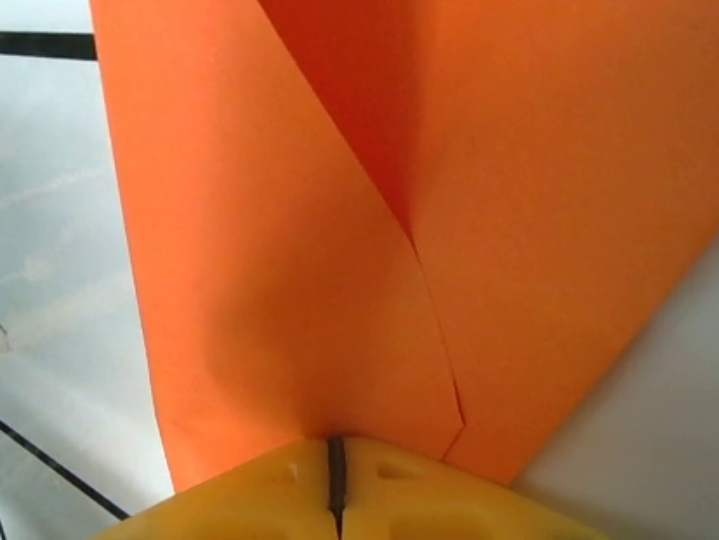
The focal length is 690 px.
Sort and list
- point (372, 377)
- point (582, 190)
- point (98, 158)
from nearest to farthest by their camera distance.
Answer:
point (582, 190) → point (372, 377) → point (98, 158)

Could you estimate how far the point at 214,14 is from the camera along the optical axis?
2.95 inches

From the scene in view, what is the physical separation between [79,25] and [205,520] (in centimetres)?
7.2

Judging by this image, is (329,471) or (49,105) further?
(49,105)

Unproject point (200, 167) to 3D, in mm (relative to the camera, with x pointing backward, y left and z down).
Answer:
(-85, 20, -13)

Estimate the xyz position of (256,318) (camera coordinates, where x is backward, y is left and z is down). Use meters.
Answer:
(-0.089, 0.013, 0.006)

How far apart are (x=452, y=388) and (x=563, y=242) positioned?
0.074 ft

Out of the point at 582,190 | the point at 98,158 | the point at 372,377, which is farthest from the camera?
the point at 98,158

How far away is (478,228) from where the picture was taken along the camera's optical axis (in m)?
0.069

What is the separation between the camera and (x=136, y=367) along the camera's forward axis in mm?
123

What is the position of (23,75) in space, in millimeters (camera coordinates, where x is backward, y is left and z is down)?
(-112, 57, -33)

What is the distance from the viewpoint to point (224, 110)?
3.12 inches

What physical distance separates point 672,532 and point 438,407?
0.026 metres

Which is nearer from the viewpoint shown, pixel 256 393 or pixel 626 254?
pixel 626 254

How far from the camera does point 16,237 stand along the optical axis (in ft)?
0.443

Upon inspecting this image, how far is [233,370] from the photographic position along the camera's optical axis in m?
0.096

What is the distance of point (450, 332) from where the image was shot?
7.6 cm

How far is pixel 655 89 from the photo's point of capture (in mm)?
56

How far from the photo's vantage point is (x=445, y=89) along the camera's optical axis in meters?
0.066

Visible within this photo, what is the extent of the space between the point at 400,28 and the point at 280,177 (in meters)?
0.023

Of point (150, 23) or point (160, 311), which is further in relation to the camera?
point (160, 311)

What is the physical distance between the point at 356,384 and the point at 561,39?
4.7 cm
